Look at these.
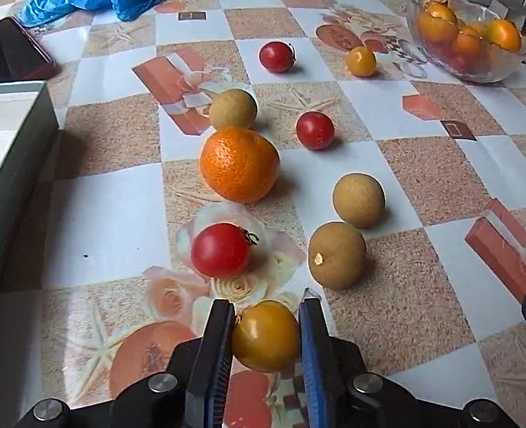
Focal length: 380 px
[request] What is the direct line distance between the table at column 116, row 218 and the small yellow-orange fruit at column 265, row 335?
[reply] 0.106 m.
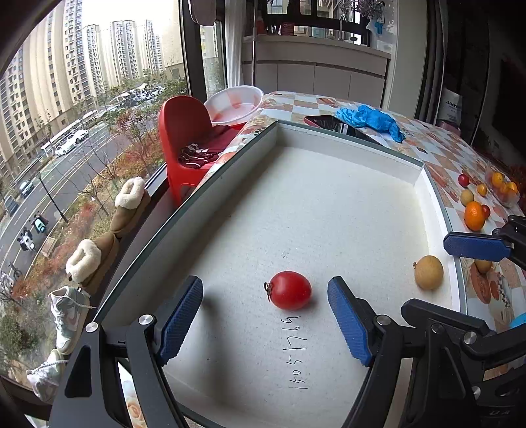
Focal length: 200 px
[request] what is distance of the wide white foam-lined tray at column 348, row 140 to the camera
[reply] 0.229 m.
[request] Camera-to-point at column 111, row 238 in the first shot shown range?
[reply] 0.170 m.
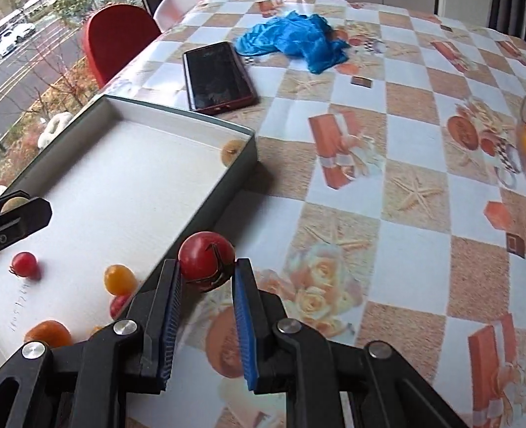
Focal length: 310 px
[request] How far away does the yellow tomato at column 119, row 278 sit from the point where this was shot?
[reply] 0.195 m.
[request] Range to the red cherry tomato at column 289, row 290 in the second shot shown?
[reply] 0.105 m.
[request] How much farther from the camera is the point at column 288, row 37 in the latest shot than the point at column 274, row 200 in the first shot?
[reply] 0.167 m.
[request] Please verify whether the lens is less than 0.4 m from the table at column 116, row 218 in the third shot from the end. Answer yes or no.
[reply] Yes.
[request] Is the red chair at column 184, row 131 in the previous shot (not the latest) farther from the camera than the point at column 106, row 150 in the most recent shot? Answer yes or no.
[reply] Yes.
